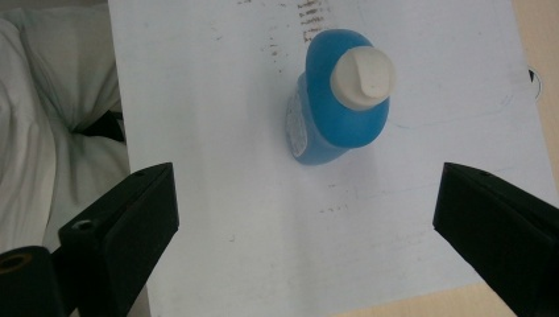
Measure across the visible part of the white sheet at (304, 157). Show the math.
True size ≈ 50.0 cm
Edge pixels: (131, 157), (546, 157)
Size in the image = 546 − 131 = 415 px
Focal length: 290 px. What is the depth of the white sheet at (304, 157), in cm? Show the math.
Depth = focal length × true size ÷ size in the image = 290 × 50.0 ÷ 415 = 34.9 cm
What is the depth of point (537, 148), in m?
0.353
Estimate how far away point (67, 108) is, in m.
0.476
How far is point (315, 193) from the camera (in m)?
0.332
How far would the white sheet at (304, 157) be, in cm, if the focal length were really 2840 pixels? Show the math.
Depth = focal length × true size ÷ size in the image = 2840 × 50.0 ÷ 415 = 342.2 cm
